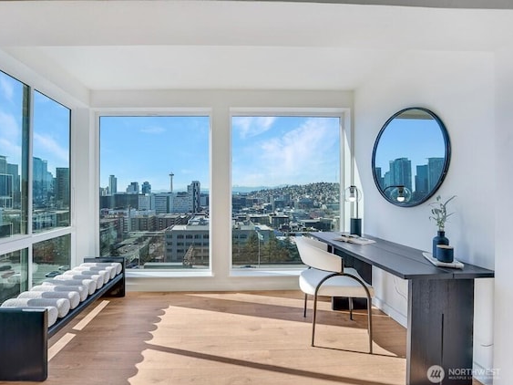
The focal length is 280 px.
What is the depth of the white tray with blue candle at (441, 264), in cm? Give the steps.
Edge pixels: (422, 255), (464, 266)
Real span ≈ 26.5 cm
Span in the image = sqrt((464 - 422)^2 + (266 - 255)^2) = 43 px
Depth = focal length * real span / span in the image = 280 * 26.5 / 43 = 172.6 cm
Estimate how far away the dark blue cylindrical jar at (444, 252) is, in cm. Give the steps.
Edge pixels: (444, 244), (444, 262)
Real span ≈ 11.3 cm
Span in the image = 262 - 244 = 18 px
Depth = focal length * real span / span in the image = 280 * 11.3 / 18 = 175.8 cm
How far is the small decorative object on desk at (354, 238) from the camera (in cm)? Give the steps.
Edge pixels: (336, 237), (375, 243)
Real span ≈ 36.9 cm
Span in the image = sqrt((375 - 336)^2 + (243 - 237)^2) = 39 px
Depth = focal length * real span / span in the image = 280 * 36.9 / 39 = 264.9 cm
